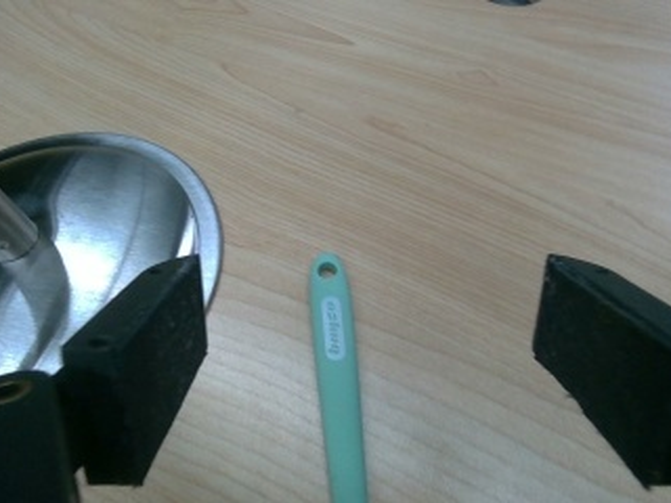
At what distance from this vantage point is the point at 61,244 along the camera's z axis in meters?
0.187

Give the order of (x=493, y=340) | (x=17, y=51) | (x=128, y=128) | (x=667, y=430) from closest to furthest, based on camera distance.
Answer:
(x=667, y=430) → (x=493, y=340) → (x=128, y=128) → (x=17, y=51)

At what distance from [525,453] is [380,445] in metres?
0.047

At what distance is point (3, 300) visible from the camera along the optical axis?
0.174 m

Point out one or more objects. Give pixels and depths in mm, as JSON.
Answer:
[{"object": "slim mint-green handle", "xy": [338, 367], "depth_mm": 156}]

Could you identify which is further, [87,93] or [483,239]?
[87,93]

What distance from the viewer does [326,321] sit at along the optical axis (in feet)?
0.538

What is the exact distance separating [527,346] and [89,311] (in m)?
0.165

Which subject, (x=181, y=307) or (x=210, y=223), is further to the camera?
(x=210, y=223)

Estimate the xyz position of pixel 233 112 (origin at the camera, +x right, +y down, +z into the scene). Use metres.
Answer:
(-0.052, -0.071, 0.232)

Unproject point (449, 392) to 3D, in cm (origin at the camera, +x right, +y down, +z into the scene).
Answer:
(4.0, 4.9, 15.8)

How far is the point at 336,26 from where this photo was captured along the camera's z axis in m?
0.271

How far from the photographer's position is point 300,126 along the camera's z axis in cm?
22.6

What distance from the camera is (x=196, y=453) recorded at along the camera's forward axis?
0.485ft

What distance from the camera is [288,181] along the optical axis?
20.8 centimetres

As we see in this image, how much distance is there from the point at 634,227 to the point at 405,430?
0.435 feet

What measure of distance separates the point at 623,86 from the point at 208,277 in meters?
0.234

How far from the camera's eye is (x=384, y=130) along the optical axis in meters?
0.225
